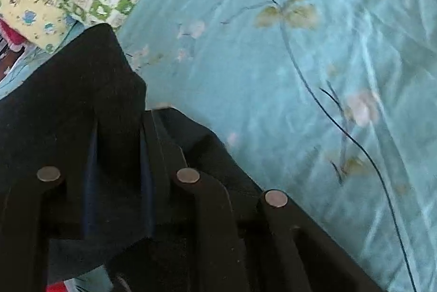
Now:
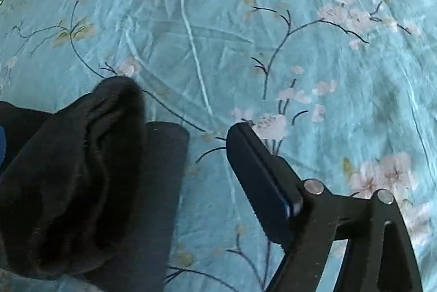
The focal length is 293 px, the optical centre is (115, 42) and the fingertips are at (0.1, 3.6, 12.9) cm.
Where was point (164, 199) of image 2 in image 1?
out of view
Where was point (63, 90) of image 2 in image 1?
[262, 102]
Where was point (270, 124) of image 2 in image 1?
out of view
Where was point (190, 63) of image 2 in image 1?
out of view
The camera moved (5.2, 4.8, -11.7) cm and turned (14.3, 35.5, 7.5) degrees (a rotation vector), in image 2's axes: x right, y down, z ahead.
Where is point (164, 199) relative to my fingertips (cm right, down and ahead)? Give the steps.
Match in image 1: out of view, so can't triangulate
Depth by eye: about 15.5 cm
Right of the camera: about 2.9 cm
Down from the camera: about 9.3 cm
From the fingertips = (right, down, depth) - fingertips = (2.9, 9.3, 15.5) - (0.1, 3.6, 12.9) = (2.8, 5.7, 2.6) cm
Would the fingertips close on that exact spot? no
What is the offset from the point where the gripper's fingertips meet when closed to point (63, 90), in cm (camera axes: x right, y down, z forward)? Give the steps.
Match in image 1: (262, 102)
Lens distortion: noticeable, but triangulation still works here
Corrected for the turn = (262, 102) rotated by (-14.3, -35.5, -7.5) degrees = (83, 167)
Parallax in y = 167 - 90 = 77 px
Pixels from centre = 167 - 42 = 125 px
Depth = (focal length * move down - pixels from centre * move ahead) / parallax = (293 * 4.8 - 125 * (-11.7)) / 77 = (1406.4 - (-1462.5)) / 77 = 2868.9 / 77 = 37.3 cm
Right of the camera: about -6.8 cm
Down from the camera: about 6.2 cm
From the fingertips = (right, down, depth) - fingertips = (-6.8, 6.2, 37.3) - (0.1, 3.6, 12.9) = (-6.9, 2.6, 24.4) cm
Would the fingertips close on that exact spot? no
